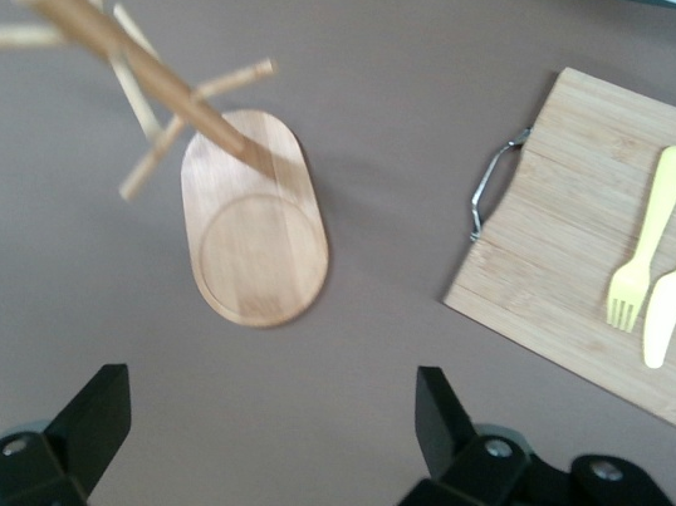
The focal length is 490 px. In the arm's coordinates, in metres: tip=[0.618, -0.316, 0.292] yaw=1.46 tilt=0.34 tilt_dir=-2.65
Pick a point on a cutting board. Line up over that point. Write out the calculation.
Cutting board: at (576, 242)
Where the gripper would land: (358, 336)
Gap right in the image ≈ 0.189 m
Gap up in the image ≈ 0.075 m
Image right, in the arm's axes = (cos(yaw), sin(yaw)) = (cos(1.46), sin(1.46)) = (0.111, 0.994)
Image up, in the arm's axes = (-sin(yaw), cos(yaw)) = (-0.994, 0.111)
Move = gap right × image right + gap up × image up = 0.189 × (0.111, 0.994) + 0.075 × (-0.994, 0.111) = (-0.054, 0.196) m
New position = tip + move = (0.618, -0.316) + (-0.054, 0.196) = (0.564, -0.120) m
Distance to move = √((-0.054)² + 0.196²) = 0.203 m
Lined up already (within 0.02 m)? 0.203 ≥ 0.02, so no
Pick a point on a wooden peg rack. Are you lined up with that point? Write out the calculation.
Wooden peg rack: at (255, 217)
Where the gripper would land: (358, 336)
Gap right in the image ≈ -0.095 m
Gap up in the image ≈ 0.115 m
Image right, in the arm's axes = (cos(yaw), sin(yaw)) = (cos(1.46), sin(1.46)) = (0.111, 0.994)
Image up, in the arm's axes = (-sin(yaw), cos(yaw)) = (-0.994, 0.111)
Move = gap right × image right + gap up × image up = -0.095 × (0.111, 0.994) + 0.115 × (-0.994, 0.111) = (-0.125, -0.082) m
New position = tip + move = (0.618, -0.316) + (-0.125, -0.082) = (0.493, -0.398) m
Distance to move = √((-0.125)² + (-0.082)²) = 0.149 m
Lined up (within 0.02 m)? 0.149 ≥ 0.02, so no
